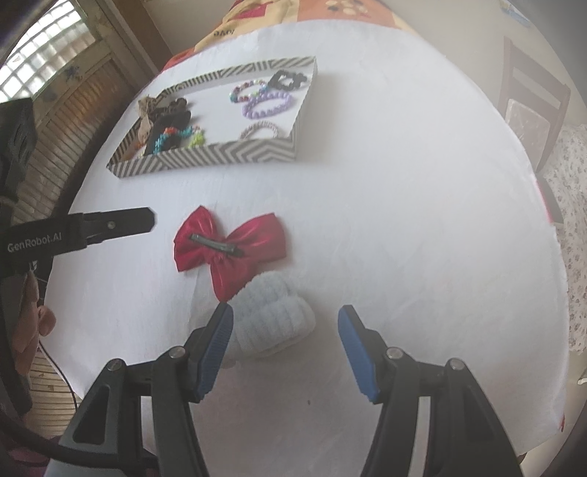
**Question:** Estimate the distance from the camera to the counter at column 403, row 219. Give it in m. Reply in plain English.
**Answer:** 0.176 m.

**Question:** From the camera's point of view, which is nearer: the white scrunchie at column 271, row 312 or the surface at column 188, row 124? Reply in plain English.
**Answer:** I'd say the white scrunchie at column 271, row 312.

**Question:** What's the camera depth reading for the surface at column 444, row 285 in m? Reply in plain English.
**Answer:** Close to 0.149 m.

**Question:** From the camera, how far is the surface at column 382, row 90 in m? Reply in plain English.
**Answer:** It's about 0.246 m away.

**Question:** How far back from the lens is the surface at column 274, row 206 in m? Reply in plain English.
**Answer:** Close to 0.206 m.

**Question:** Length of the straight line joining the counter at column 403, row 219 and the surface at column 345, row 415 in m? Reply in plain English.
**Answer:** Close to 0.168 m.

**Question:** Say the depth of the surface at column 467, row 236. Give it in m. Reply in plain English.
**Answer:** About 0.156 m from the camera.

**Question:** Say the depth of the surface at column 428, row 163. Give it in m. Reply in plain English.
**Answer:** Roughly 0.190 m.

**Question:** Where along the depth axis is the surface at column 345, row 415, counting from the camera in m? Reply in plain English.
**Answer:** 0.131 m.

